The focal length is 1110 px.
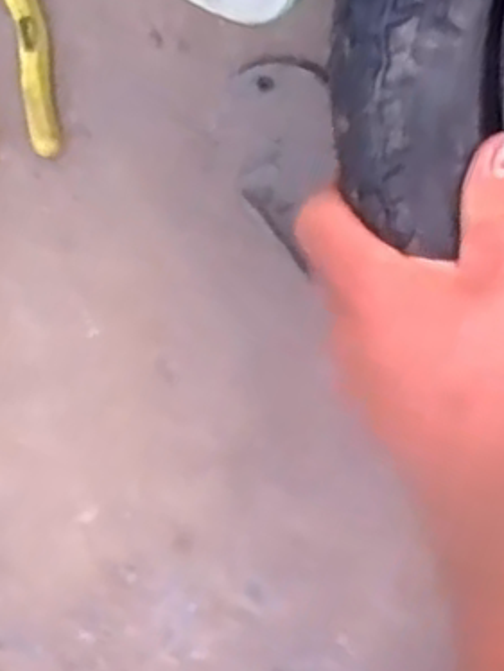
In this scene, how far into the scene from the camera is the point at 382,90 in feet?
1.357

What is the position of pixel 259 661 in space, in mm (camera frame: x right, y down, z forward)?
(4, 160, 563)

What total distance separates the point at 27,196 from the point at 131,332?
0.095 metres

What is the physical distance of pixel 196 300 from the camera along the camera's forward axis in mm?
573

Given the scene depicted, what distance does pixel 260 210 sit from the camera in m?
0.583

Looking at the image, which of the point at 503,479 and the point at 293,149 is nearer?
the point at 503,479

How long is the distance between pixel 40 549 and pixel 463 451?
10.12 inches

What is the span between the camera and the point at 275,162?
0.589 meters

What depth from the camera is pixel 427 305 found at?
1.371 feet

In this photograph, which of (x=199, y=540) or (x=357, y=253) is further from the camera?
(x=199, y=540)

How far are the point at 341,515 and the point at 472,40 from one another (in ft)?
0.827

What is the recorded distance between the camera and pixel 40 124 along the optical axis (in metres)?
0.585

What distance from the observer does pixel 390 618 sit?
0.557 meters

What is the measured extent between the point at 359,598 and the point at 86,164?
26.7cm

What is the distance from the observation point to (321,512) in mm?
563

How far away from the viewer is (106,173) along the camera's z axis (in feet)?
1.947

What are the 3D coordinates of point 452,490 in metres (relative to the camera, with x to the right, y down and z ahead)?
(0.071, 0.054, 0.398)

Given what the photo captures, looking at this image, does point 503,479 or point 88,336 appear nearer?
point 503,479

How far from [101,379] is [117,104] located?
151 millimetres

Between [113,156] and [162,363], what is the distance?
11.7 cm

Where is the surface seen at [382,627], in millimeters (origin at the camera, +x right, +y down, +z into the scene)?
(64, 142, 556)
